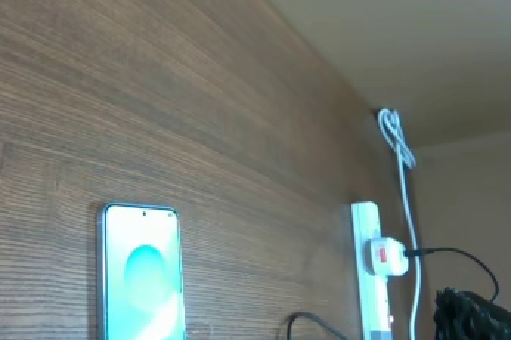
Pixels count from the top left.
Query: Work out how far the phone is from the camera's viewpoint.
[A] 30 cm
[B] 21 cm
[C] 15 cm
Result: [A]
Query: Horizontally speaking, is the phone right of the tool tip?
[A] No
[B] Yes
Result: [A]
